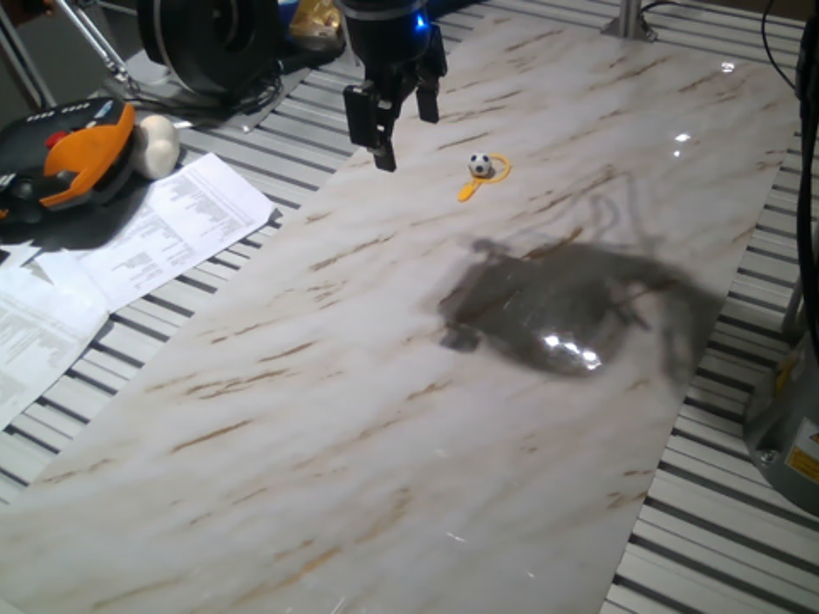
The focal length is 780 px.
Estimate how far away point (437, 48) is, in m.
0.812
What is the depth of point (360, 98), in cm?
72.7
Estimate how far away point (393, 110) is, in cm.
76.3
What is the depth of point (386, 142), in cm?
77.8
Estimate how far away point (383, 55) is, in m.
0.724
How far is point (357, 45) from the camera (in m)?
0.728
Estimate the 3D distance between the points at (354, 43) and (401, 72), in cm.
5.5
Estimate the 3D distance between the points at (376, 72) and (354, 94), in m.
0.032
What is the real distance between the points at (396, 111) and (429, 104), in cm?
8.8
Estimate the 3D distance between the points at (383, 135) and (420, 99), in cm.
10.1
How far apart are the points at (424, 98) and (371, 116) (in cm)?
12.2
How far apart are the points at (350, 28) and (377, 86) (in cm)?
5.6
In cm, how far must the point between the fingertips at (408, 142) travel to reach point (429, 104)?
4.8
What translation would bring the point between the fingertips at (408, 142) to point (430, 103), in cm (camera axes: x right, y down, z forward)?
2.3, -4.3, 0.6
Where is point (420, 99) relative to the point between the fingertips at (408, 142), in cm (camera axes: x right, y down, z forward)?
1.2, -4.8, 0.9
